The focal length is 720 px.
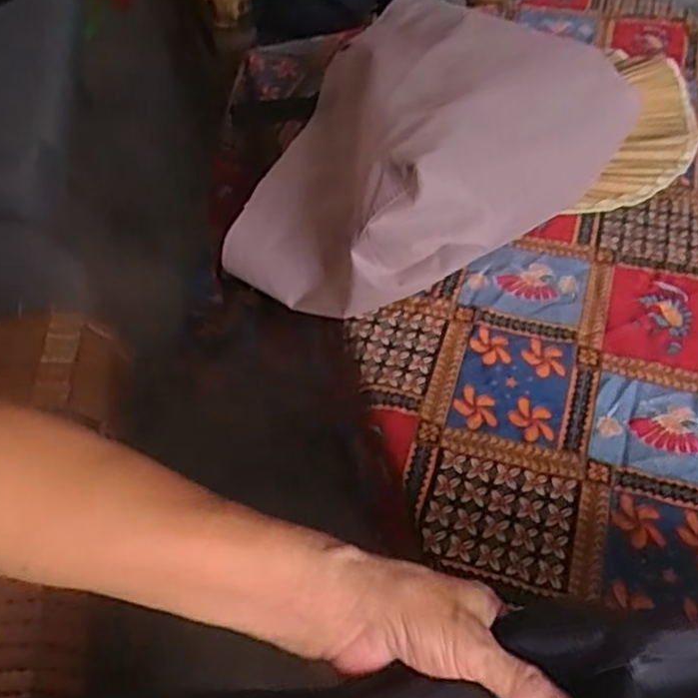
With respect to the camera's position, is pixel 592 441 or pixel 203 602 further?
pixel 592 441

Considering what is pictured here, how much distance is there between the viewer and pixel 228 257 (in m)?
0.69

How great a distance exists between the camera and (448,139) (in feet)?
1.69

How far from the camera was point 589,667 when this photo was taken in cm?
32.2

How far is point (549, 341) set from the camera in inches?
24.38

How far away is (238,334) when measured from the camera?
107.5cm

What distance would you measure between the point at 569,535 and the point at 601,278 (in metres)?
0.27

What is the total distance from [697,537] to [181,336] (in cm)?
79.2

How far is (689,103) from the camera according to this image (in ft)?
2.70

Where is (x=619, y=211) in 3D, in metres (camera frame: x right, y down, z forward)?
(0.269, -0.137, 0.718)

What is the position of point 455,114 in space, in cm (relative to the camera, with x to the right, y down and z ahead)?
(7.8, -17.2, 53.1)

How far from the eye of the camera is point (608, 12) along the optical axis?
38.21 inches

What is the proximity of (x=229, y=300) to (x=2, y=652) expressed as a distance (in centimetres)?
65.9

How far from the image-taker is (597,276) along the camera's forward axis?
0.67m

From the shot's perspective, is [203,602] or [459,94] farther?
[459,94]

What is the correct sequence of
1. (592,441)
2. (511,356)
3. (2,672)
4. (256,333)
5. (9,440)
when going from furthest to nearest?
(256,333), (511,356), (592,441), (2,672), (9,440)

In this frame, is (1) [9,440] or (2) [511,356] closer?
(1) [9,440]

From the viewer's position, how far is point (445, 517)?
1.693 feet

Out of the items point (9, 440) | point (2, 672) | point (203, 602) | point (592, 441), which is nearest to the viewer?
point (9, 440)

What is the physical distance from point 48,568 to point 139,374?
80.6cm

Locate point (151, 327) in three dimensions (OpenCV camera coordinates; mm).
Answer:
(-303, -33, 1102)

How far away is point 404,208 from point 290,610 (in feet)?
1.00

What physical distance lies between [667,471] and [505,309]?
196 millimetres
